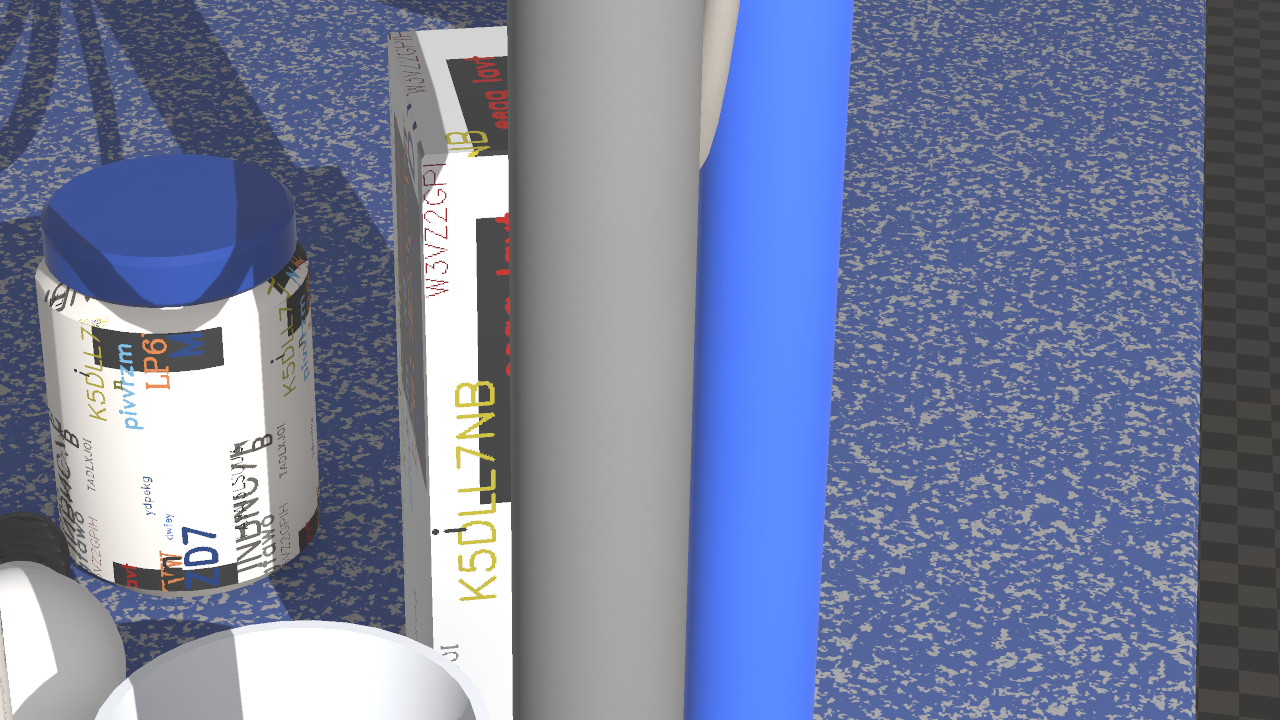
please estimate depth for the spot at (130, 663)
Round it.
75 centimetres

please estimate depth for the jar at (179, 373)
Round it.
73 centimetres

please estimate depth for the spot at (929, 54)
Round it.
113 centimetres

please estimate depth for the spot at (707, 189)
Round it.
53 centimetres

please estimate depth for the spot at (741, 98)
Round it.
52 centimetres

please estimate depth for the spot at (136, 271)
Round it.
72 centimetres

